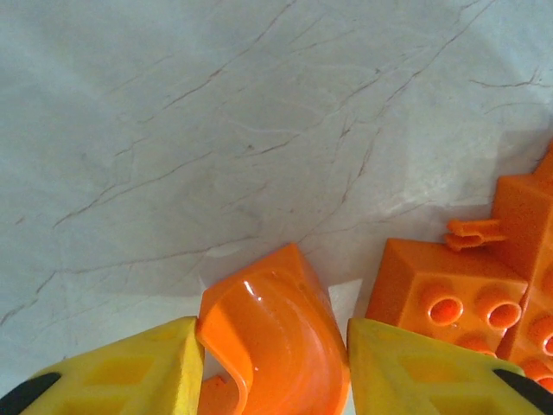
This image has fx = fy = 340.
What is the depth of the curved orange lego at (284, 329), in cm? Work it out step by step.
True size ~ 3.7 cm
Edges: (197, 329), (338, 329)
Apparent size = 338 - 197 = 141 px
Depth = focal length * true size / apparent size = 340 * 3.7 / 141 = 8.9 cm
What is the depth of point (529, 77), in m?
0.087
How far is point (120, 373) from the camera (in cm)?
7.1
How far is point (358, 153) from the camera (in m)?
0.091
